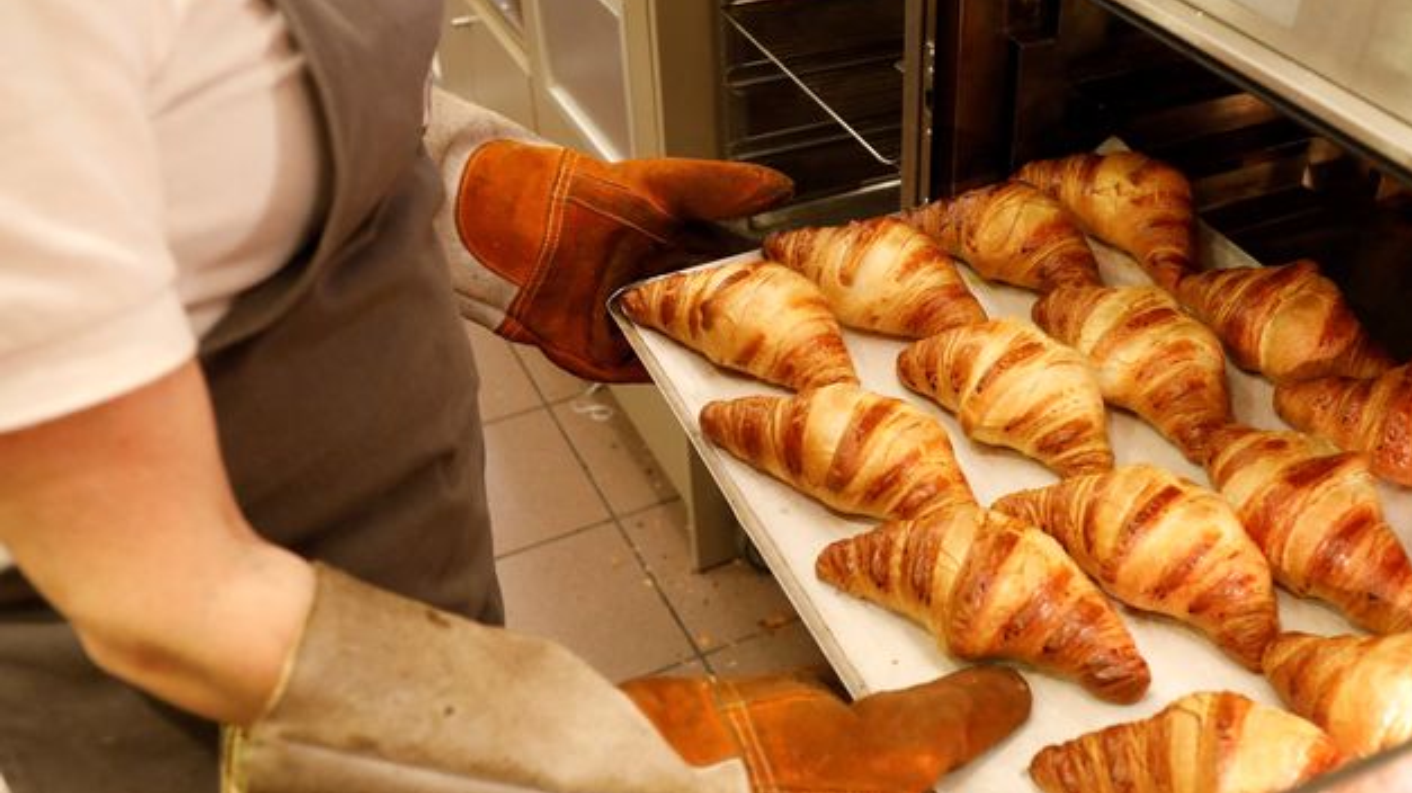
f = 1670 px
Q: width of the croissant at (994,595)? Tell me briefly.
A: Close to 0.069 m.
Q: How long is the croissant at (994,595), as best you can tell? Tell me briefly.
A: Looks like 0.159 m.
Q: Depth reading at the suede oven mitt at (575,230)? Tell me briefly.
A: Depth: 1.002 m.
